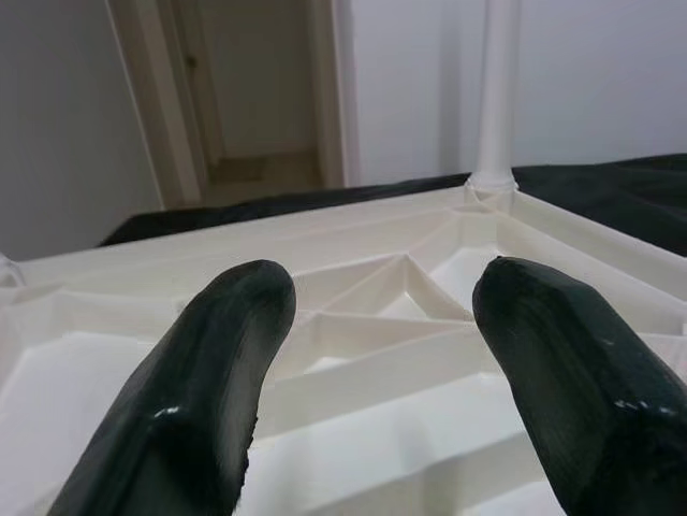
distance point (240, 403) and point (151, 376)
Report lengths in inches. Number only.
0.6
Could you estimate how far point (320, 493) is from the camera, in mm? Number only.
184
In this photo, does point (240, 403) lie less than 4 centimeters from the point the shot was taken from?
No.
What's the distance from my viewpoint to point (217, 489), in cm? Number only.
6.4
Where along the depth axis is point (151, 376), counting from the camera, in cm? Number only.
6.1
